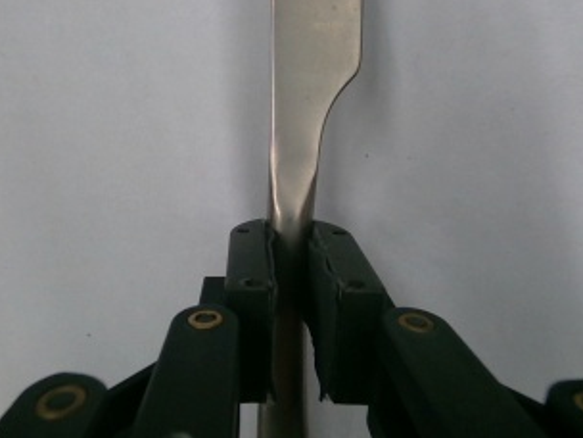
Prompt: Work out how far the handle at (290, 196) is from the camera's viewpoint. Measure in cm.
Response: Approximately 9.5 centimeters

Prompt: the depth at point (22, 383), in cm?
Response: Approximately 11.8 centimeters

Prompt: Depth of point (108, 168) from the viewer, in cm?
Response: Approximately 12.0 centimeters

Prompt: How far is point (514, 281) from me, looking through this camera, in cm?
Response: Approximately 12.6 centimeters

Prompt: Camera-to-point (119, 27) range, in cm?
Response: Approximately 12.1 centimeters

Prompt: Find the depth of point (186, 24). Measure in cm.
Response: Approximately 12.2 centimeters

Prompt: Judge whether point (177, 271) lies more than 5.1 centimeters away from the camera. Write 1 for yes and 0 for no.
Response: 1

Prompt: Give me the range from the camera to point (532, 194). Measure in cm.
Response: Approximately 12.6 centimeters

